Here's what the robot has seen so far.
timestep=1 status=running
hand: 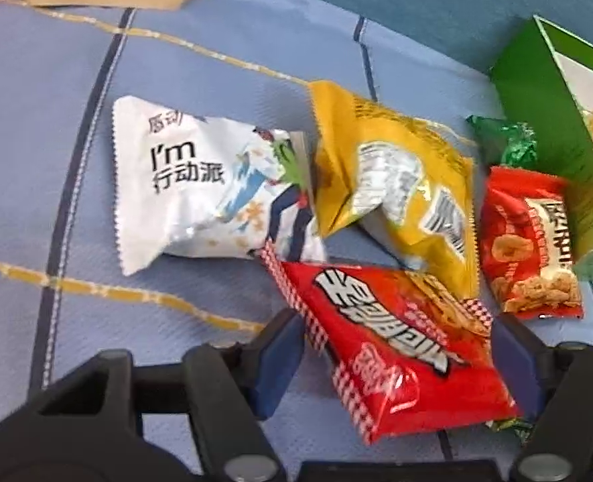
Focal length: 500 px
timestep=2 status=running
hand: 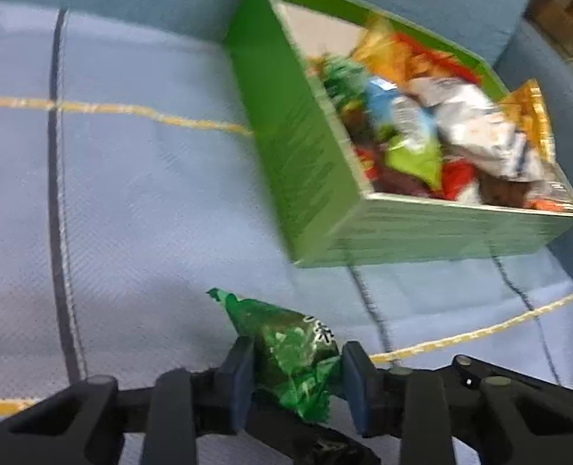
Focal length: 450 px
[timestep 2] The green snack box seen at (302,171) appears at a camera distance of 22.6 centimetres.
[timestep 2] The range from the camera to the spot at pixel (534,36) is 43.9 centimetres.
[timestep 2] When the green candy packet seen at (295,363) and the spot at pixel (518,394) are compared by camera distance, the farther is the green candy packet seen at (295,363).
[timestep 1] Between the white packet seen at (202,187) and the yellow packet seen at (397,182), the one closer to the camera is the white packet.
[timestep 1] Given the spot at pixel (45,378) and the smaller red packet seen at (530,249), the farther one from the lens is the smaller red packet seen at (530,249).
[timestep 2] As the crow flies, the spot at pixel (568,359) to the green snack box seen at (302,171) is 27.1 centimetres.
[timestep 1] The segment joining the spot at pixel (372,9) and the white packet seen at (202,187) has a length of 24.3 centimetres.
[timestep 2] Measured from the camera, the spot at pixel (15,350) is 13.5 centimetres away.
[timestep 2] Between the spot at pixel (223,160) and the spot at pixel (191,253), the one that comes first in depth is the spot at pixel (191,253).
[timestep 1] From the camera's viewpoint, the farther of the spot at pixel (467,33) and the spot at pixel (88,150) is the spot at pixel (467,33).
